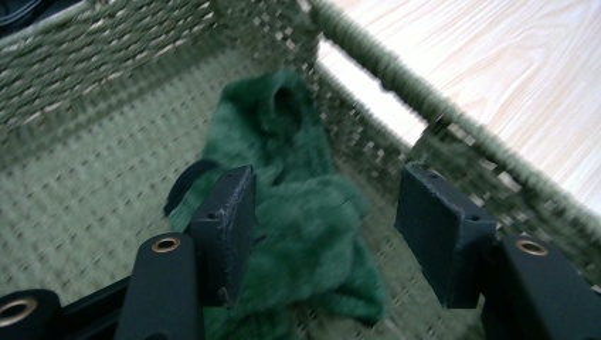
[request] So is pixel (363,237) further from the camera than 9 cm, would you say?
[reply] yes
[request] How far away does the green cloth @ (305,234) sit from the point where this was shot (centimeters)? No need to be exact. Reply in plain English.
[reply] The green cloth @ (305,234) sits about 15 cm away.
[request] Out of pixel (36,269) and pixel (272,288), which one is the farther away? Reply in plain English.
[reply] That's pixel (36,269).
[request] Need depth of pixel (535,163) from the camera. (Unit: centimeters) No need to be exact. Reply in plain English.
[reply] Around 25 cm.
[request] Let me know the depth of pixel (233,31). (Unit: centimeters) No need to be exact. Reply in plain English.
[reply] About 28 cm.
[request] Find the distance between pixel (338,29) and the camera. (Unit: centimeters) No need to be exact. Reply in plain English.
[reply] Roughly 15 cm from the viewpoint.
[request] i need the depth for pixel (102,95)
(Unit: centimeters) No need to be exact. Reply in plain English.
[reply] About 27 cm.
